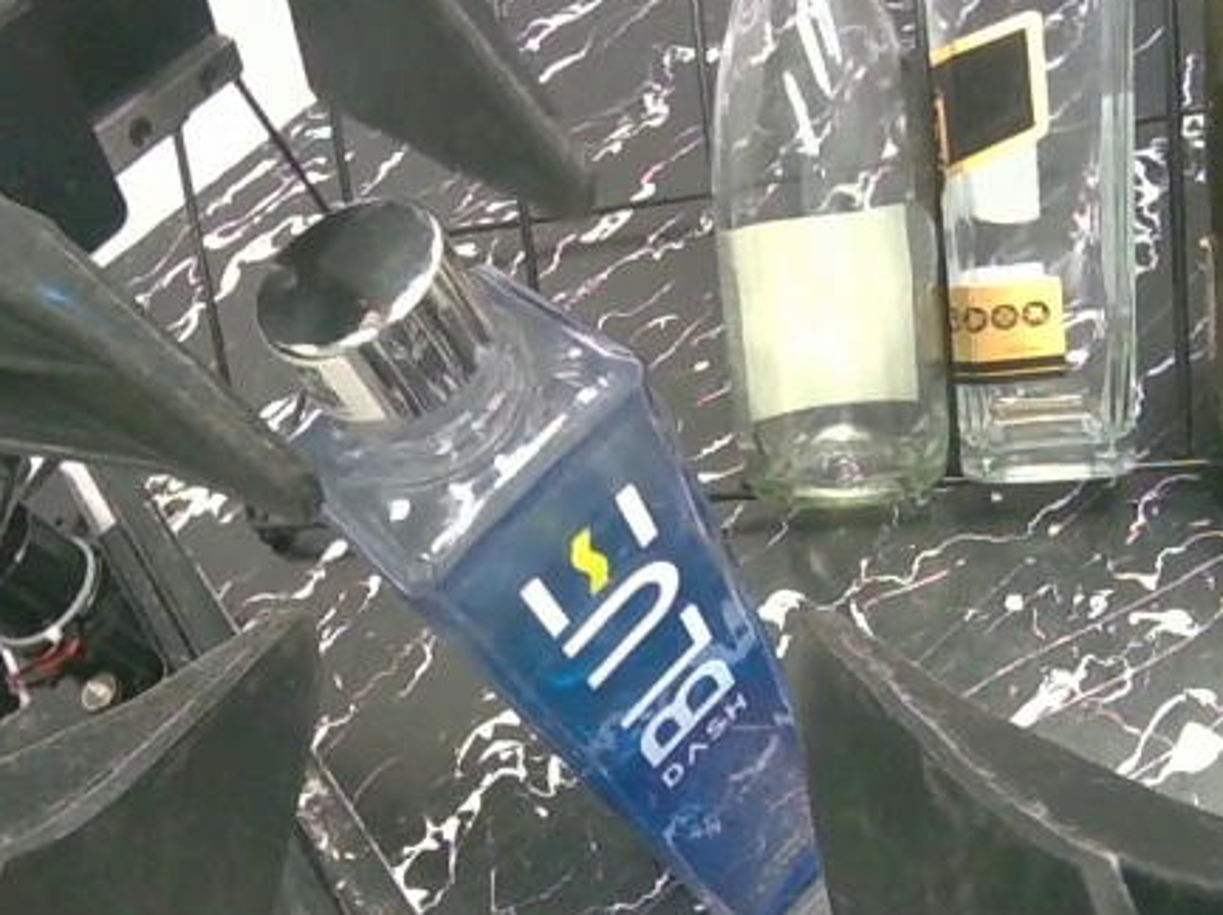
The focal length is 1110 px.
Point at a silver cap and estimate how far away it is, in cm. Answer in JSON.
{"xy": [365, 306], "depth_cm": 18.6}
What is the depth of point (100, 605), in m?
0.579
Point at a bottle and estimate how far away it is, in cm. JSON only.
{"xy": [495, 461], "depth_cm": 20.0}
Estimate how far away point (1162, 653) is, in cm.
40.3
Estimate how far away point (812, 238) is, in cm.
42.1
